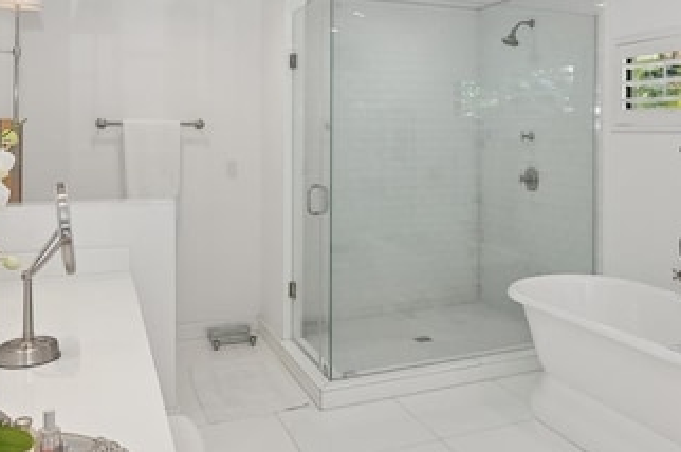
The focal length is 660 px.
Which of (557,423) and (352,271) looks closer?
(557,423)

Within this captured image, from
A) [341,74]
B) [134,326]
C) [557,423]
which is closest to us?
[134,326]

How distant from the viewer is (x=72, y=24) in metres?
4.16

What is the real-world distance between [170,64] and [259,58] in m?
0.58

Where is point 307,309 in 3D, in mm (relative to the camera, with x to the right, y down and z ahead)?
(-179, 482, 4060)

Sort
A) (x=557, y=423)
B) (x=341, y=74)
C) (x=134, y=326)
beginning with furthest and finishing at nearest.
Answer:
(x=341, y=74)
(x=557, y=423)
(x=134, y=326)

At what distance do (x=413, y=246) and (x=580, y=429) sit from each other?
1508mm

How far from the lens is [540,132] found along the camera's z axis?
3970 mm

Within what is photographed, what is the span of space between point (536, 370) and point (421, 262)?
0.92 meters

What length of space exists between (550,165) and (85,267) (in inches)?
103

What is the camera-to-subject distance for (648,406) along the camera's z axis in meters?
2.57

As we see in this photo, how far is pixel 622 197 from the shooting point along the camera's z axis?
357 cm

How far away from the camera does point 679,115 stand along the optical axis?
315 centimetres

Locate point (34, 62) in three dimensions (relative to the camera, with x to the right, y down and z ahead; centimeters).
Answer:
(-183, -101, 413)

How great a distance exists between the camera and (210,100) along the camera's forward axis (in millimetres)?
4479

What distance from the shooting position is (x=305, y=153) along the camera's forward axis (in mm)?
3944

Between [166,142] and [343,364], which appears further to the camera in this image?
[166,142]

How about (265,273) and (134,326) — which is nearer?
(134,326)

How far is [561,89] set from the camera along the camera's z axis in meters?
3.85

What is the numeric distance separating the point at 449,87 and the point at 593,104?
0.87 metres

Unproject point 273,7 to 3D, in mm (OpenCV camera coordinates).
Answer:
(-422, -1410, 4147)

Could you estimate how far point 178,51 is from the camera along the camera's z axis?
436cm

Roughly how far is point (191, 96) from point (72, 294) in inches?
80.6
